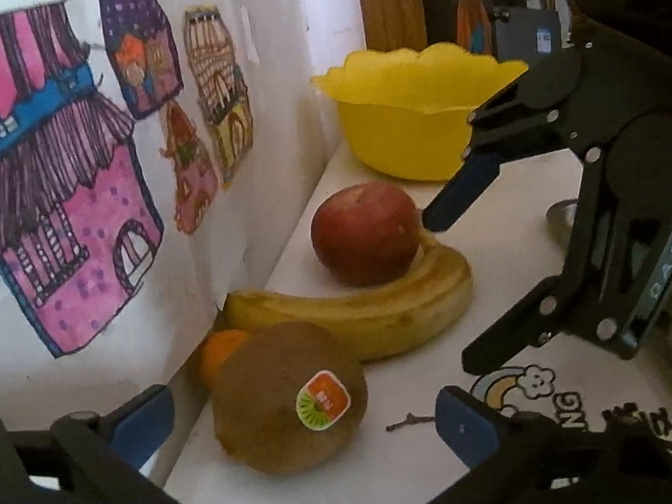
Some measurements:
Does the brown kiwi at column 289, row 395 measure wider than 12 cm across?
No
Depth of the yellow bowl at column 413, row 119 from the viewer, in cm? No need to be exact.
~36 cm
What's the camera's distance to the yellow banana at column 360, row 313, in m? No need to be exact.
~0.22 m
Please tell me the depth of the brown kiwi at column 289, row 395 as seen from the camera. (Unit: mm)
~156 mm
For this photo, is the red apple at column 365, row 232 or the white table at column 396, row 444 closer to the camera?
The white table
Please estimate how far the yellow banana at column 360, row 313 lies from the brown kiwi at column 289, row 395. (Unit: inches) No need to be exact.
~3 in
